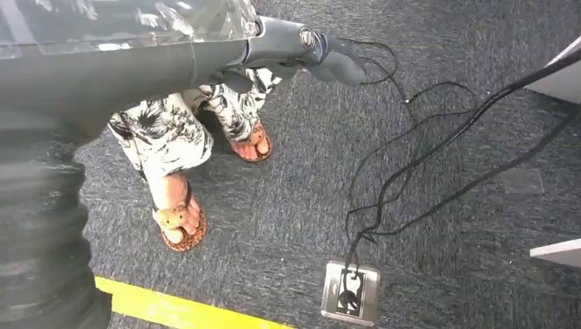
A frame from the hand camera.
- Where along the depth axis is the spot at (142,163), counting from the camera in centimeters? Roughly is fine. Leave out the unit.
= 53
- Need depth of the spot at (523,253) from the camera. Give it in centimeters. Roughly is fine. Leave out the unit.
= 65
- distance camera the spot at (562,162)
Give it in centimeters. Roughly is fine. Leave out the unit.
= 71
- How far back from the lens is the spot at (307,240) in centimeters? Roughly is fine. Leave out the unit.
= 68
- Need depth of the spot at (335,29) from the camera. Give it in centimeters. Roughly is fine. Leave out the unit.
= 87
